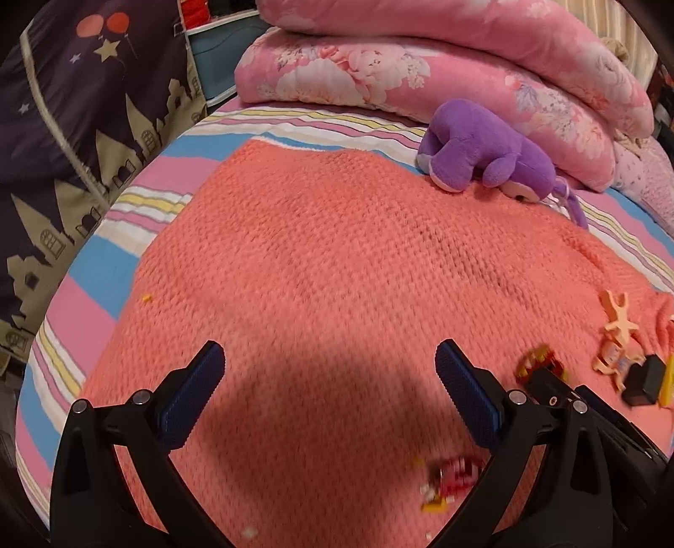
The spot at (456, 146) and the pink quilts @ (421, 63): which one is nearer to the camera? The spot at (456, 146), I think.
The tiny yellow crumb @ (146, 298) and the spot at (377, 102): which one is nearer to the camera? The tiny yellow crumb @ (146, 298), I think.
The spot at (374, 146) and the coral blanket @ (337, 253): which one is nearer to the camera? The coral blanket @ (337, 253), I think.
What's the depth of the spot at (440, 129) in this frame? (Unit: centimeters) It's roughly 22.4 centimeters from the lens.
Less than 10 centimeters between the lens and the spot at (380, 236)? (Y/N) N
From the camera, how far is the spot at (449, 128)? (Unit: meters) Close to 0.209 meters.
